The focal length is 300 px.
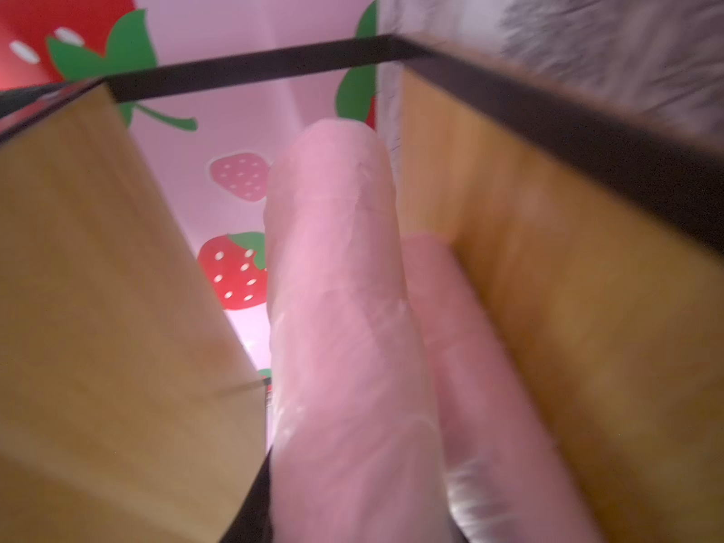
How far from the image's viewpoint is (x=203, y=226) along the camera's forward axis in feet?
1.237

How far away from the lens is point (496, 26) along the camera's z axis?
0.353 ft

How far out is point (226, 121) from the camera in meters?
0.289

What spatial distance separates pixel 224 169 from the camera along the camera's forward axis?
12.84 inches

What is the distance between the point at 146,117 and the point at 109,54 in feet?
0.170

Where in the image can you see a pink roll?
[337, 305]

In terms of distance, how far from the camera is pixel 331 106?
0.988 ft

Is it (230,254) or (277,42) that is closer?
(277,42)

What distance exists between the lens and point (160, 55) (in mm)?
234

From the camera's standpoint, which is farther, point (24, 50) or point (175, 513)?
point (24, 50)

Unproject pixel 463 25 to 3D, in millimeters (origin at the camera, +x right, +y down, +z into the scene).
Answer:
(41, -93, 124)

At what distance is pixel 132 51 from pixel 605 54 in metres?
0.306

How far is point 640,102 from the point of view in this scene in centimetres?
7.0

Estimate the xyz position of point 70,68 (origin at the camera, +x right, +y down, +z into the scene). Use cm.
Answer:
(-23.1, -15.0, 22.2)

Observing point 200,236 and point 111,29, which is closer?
point 111,29

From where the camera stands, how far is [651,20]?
6.7 centimetres

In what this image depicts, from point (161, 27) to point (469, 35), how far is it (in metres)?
0.236

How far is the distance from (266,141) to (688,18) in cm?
31.3
